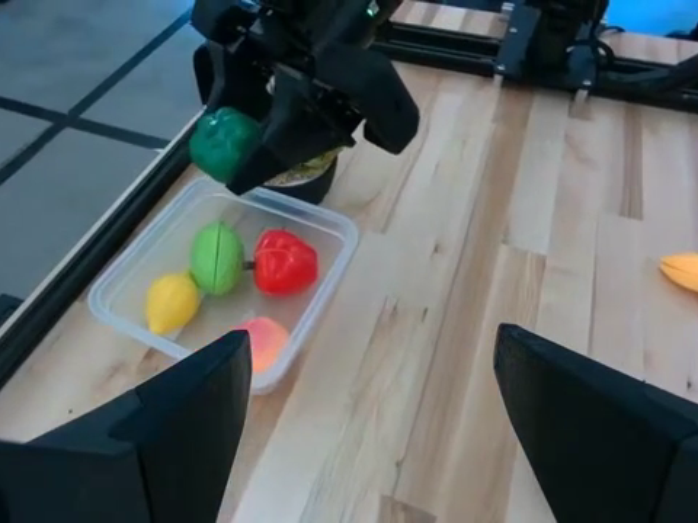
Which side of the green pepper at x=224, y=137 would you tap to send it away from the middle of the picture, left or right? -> right
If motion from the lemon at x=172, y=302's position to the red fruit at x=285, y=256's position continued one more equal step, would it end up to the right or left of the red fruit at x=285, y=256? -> right
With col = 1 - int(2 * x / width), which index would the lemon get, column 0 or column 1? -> column 1
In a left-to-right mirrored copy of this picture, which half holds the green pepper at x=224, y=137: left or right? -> right
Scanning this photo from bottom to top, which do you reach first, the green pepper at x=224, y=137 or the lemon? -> the lemon
